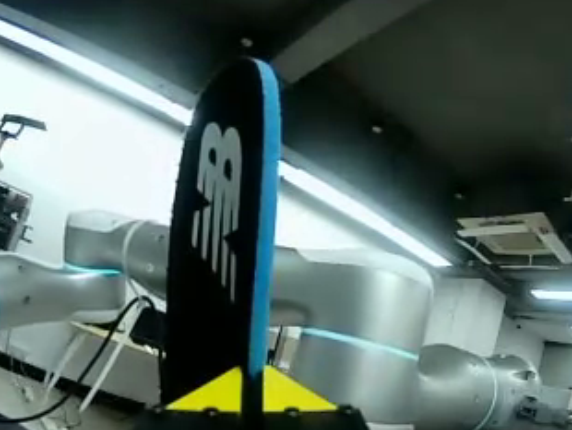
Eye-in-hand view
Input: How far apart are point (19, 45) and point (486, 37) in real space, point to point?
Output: That's roughly 358.6 centimeters.
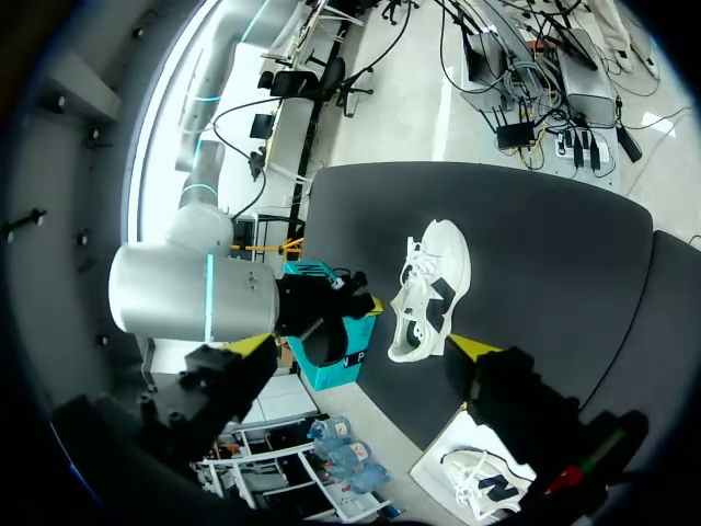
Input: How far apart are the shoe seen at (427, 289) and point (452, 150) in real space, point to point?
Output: That's roughly 121.8 centimeters.
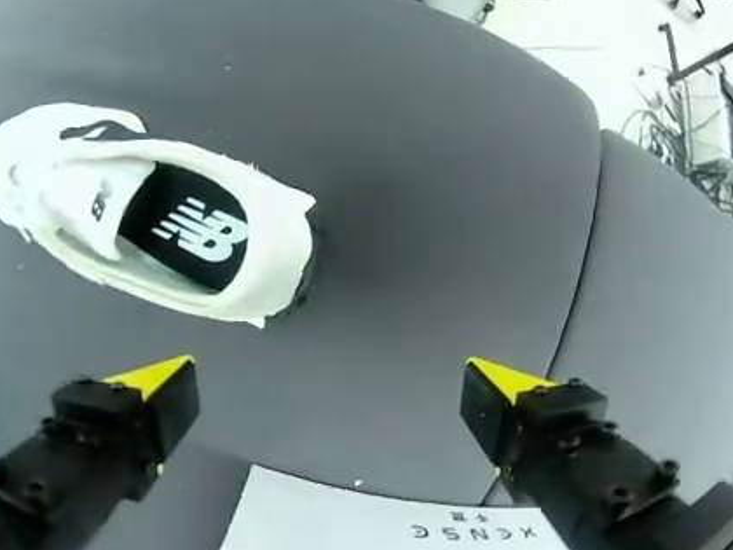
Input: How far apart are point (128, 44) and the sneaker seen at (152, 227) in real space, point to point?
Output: That's roughly 17.8 centimeters.
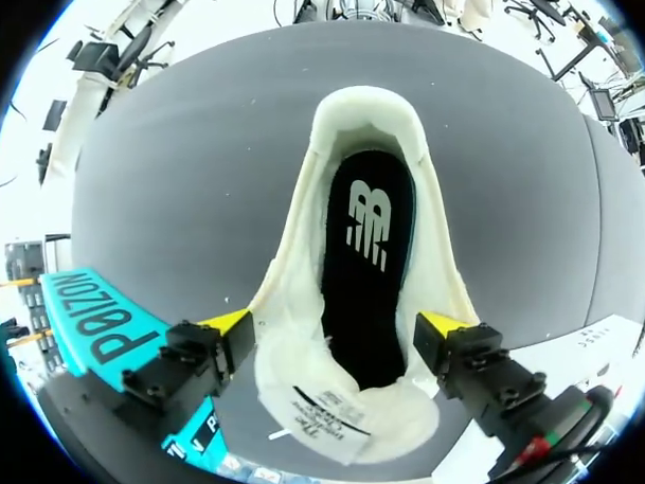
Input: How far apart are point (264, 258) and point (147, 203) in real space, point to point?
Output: That's roughly 20.0 centimeters.
